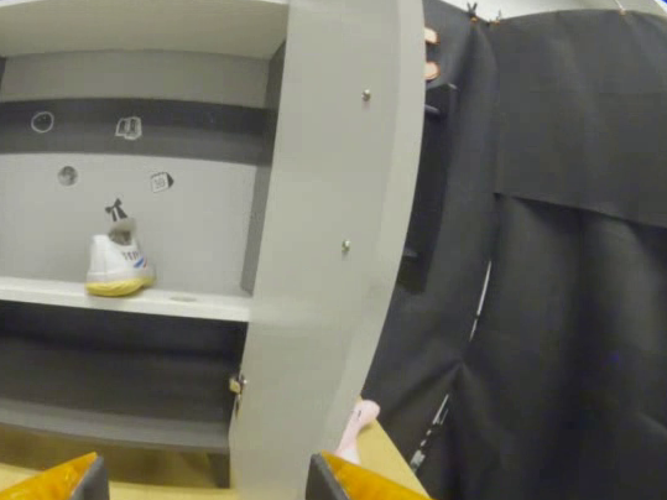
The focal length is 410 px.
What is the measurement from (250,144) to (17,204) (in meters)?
0.443

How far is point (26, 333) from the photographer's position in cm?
57.2

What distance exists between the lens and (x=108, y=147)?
0.584 meters

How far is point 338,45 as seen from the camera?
10.32 inches

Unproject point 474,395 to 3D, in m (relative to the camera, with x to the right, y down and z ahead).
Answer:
(0.488, 0.490, 1.149)

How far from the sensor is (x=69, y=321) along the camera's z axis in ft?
1.973

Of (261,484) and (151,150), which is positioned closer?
(261,484)

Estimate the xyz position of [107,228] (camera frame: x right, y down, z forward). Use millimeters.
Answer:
(-388, -54, 608)

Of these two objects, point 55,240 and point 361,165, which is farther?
point 55,240

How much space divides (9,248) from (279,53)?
61.7 centimetres

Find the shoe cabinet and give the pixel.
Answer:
(104, 227)

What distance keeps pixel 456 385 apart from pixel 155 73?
1299 millimetres

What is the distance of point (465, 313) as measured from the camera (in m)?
1.196

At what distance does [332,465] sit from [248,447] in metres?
0.293

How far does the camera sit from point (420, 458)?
1300 mm

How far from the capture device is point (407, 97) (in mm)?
187

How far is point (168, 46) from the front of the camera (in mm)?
554

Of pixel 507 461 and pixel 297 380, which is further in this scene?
pixel 507 461
